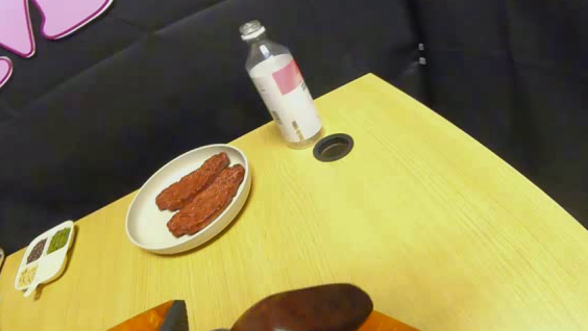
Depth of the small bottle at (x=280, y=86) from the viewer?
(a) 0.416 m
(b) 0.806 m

(a)

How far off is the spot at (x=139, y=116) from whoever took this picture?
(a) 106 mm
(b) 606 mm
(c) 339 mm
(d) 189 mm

(b)

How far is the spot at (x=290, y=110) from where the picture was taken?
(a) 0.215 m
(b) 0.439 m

(b)

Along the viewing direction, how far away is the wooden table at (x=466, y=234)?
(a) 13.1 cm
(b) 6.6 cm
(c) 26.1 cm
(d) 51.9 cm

(c)

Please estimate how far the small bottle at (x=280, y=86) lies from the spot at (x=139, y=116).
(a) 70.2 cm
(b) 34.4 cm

(b)

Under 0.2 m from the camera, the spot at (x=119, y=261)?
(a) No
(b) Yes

(a)

